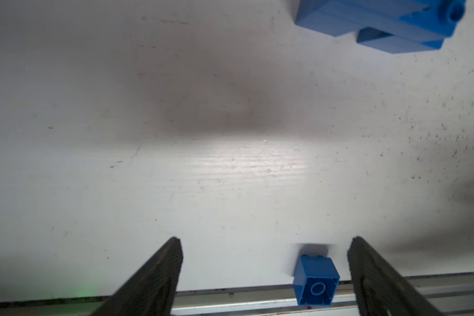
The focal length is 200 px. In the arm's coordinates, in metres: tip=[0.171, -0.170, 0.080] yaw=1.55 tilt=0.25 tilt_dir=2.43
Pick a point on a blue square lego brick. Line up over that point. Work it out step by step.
Blue square lego brick: at (316, 277)
Going straight down, the gripper lands at: (249, 173)
Error right in the image ≈ 0.054 m
Error up in the image ≈ -0.086 m
Image right, in the arm's axes = (cos(yaw), sin(yaw)) = (cos(1.55), sin(1.55)) = (0.021, 1.000)
Image up, in the arm's axes = (-sin(yaw), cos(yaw)) = (-1.000, 0.021)
Move = error right × image right + error up × image up = 0.054 × (0.021, 1.000) + (-0.086) × (-1.000, 0.021) = (0.087, 0.052) m
Goal = tip + move = (0.171, -0.170) + (0.087, 0.052) = (0.258, -0.118) m
Distance to move = √(0.087² + 0.052²) = 0.101 m
Lined up to begin with (within 0.02 m)? 0.101 ≥ 0.02, so no
